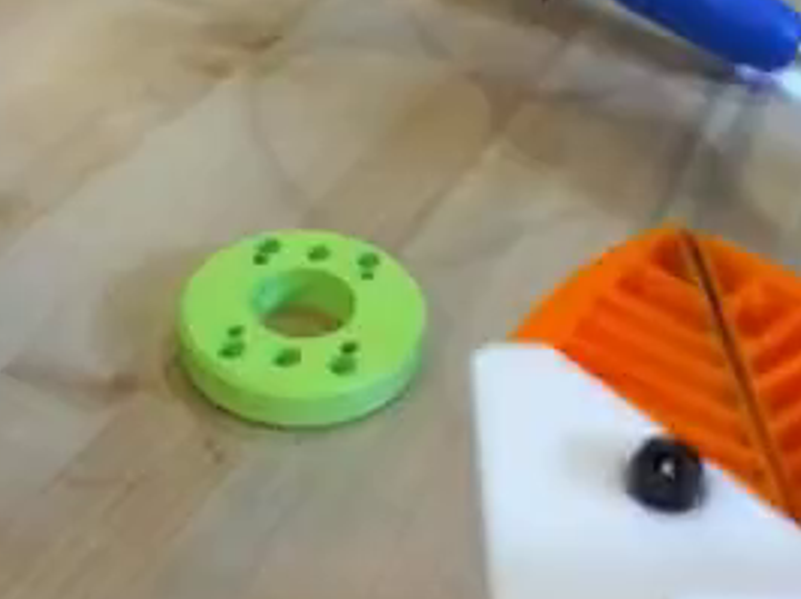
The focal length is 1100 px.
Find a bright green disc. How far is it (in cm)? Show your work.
Pixel: (302, 308)
Endpoints: (179, 329), (423, 329)
Span in the image = 423 - 179 = 244 px
True span ≈ 8.4 cm
Depth = focal length · true span / span in the image = 1100 · 8.4 / 244 = 37.9 cm
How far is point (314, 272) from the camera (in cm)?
40.6
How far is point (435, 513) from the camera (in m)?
0.345
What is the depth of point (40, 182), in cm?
46.6
